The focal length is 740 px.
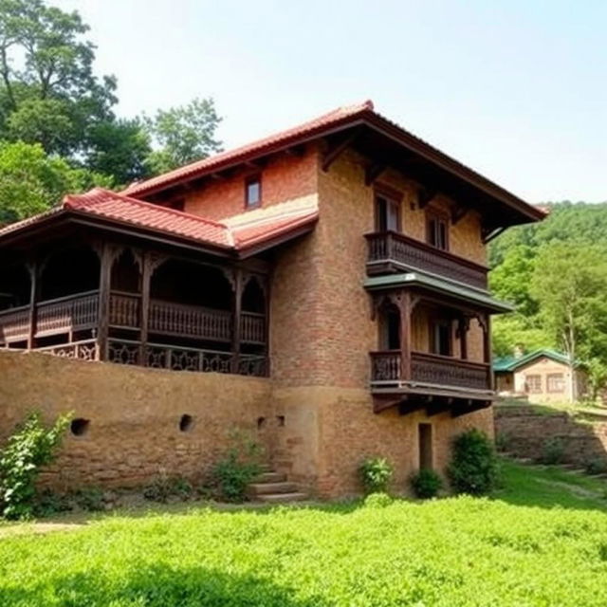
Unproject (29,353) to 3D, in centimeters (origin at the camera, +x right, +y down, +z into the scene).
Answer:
(-449, 82, 1213)

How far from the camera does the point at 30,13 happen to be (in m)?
49.1

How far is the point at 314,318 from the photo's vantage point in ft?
53.9

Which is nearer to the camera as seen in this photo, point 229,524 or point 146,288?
point 229,524

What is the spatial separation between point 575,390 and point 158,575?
39093 millimetres

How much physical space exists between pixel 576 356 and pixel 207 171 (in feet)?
97.4

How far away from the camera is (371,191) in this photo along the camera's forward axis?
61.0 ft

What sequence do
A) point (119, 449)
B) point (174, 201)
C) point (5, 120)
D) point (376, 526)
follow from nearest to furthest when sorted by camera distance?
point (376, 526) < point (119, 449) < point (174, 201) < point (5, 120)

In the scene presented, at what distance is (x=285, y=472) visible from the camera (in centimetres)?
1622

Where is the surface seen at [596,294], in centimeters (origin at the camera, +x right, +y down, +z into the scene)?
(1585, -49, 4006)

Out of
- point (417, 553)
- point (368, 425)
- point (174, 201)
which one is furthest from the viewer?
point (174, 201)

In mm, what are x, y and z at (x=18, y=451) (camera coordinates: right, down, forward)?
(-4358, 2270, 11312)

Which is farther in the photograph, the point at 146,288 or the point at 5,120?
the point at 5,120

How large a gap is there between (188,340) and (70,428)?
168 inches

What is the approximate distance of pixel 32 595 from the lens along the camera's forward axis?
6434 millimetres

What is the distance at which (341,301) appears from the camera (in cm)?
1706

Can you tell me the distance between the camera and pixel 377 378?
57.2 feet

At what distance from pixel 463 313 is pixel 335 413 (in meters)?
6.12

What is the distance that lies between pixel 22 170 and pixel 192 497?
1815cm

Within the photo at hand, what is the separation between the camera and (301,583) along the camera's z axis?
7379mm

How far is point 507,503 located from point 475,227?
9702mm

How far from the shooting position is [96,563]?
299 inches

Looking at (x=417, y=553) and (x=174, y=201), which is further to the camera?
(x=174, y=201)
